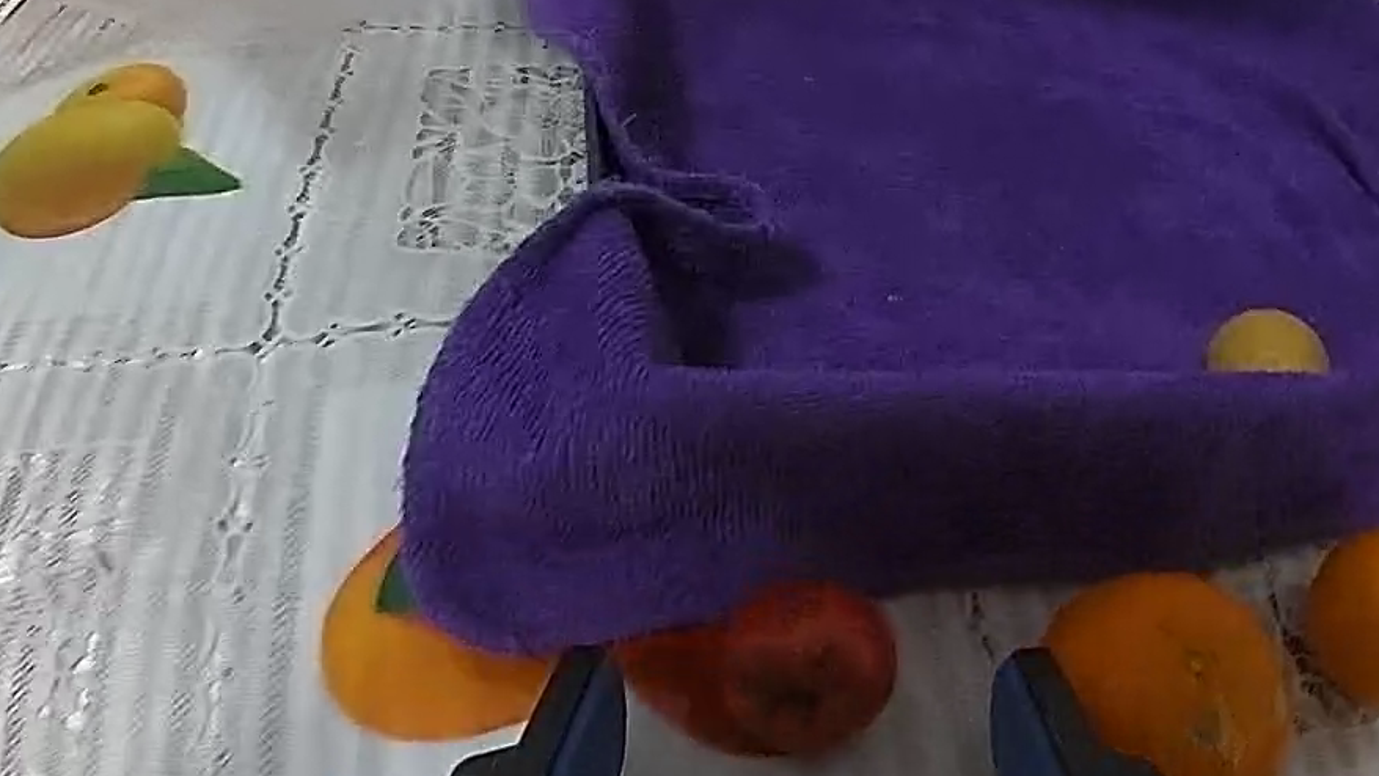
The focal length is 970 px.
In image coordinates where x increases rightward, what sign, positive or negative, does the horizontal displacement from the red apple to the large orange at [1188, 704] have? positive
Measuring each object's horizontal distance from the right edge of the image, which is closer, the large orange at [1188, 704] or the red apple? the large orange
